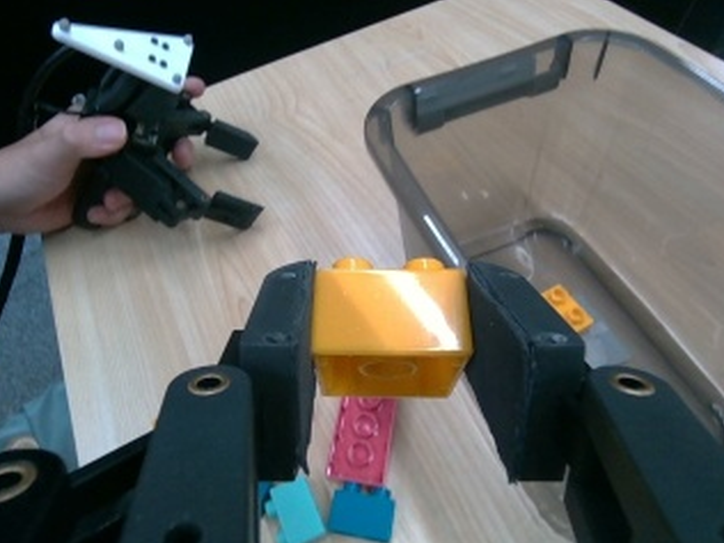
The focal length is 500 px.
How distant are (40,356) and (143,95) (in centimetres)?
100.9

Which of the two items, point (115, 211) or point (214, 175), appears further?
point (214, 175)

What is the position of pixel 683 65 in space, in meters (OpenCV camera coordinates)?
(0.161, -0.103, 0.251)

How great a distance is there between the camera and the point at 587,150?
1.031 feet

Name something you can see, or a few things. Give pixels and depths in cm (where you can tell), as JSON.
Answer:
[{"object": "clear brown bin", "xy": [654, 216]}, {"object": "yellow-orange brick", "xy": [392, 326], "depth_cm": 9.4}]

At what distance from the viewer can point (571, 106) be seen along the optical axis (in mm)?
298

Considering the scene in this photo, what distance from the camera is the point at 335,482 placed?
0.27 meters

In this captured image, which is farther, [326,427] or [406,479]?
[326,427]

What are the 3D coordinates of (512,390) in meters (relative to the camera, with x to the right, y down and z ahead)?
(0.023, 0.018, 0.077)

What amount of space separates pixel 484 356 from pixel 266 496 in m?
0.21

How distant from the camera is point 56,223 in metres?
0.38

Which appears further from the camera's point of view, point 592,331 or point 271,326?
point 592,331

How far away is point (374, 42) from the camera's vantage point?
0.52 meters

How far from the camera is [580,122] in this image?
0.30 m

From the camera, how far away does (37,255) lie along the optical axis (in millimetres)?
1254

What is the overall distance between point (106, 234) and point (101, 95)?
124 millimetres

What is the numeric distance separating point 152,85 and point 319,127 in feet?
0.56

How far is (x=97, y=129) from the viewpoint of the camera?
298 millimetres
